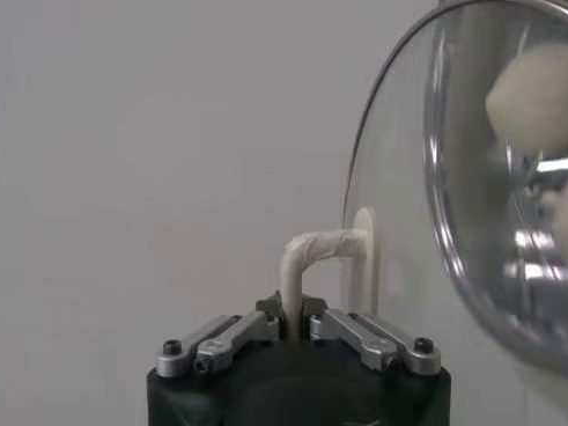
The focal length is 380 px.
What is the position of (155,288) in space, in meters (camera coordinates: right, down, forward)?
(-0.170, 0.100, 0.494)

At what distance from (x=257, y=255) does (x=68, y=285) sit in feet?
0.826

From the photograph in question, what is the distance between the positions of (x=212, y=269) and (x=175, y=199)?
0.104 meters

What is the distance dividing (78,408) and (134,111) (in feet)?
1.305

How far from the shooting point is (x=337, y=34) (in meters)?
0.513

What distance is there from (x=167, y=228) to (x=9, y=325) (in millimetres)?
243

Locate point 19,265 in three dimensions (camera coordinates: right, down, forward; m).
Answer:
(-0.350, 0.069, 0.482)

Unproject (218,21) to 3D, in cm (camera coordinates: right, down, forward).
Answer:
(-8.8, -25.5, 50.2)

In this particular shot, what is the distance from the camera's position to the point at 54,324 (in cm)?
48.3

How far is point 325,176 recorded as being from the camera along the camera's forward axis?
1.681ft

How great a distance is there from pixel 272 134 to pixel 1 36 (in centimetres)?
38.3

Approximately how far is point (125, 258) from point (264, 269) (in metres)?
0.184

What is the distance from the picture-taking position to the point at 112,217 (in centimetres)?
49.1

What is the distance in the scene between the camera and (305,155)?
0.510 m

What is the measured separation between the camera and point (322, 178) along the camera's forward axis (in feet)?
1.680

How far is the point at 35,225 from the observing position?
484 millimetres

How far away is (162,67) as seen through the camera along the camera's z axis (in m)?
0.497

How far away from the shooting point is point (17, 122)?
0.485m
